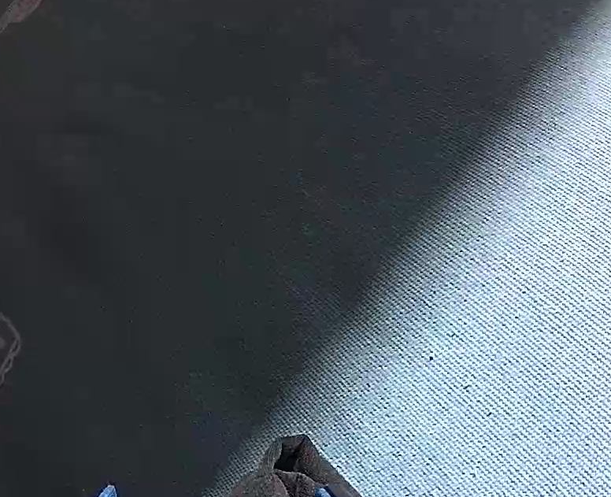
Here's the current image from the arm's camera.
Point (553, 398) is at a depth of 16 cm.
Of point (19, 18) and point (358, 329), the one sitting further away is point (19, 18).
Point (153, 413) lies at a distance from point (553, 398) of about 15 cm.
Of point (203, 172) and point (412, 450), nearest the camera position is point (412, 450).
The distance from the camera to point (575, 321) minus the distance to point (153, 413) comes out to -5 cm.
